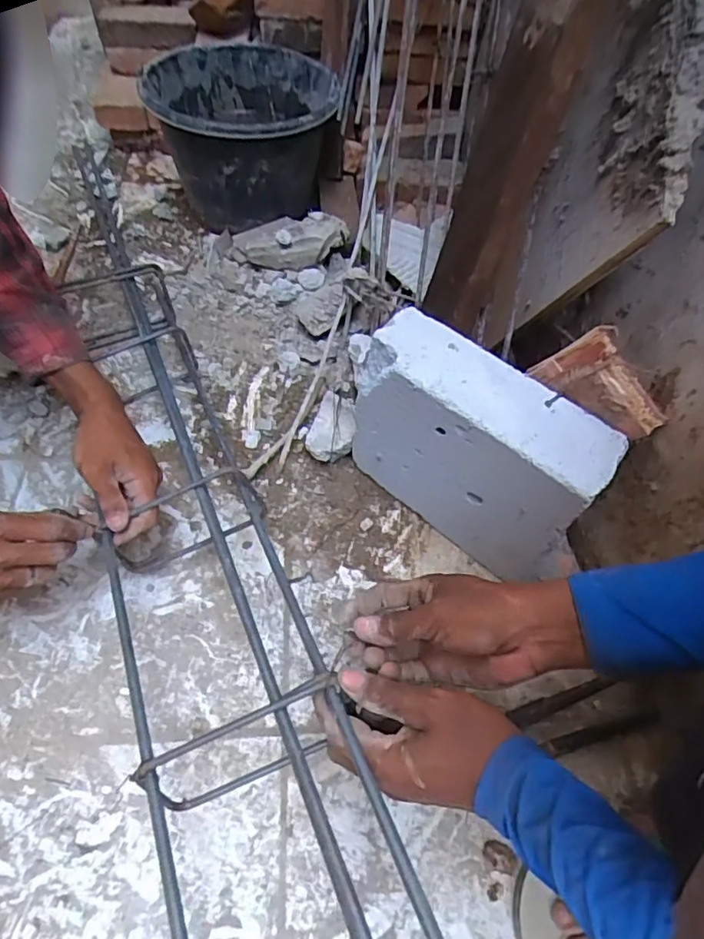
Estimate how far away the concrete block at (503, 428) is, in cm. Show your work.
Opposite edges: (361, 361), (591, 503)
True size ~ 27.1 cm
Size in the image = sqrt((591 - 361)**2 + (503 - 361)**2) = 270 px
Focal length ~ 560 px
Depth = focal length * true size / size in the image = 560 * 27.1 / 270 = 56.2 cm
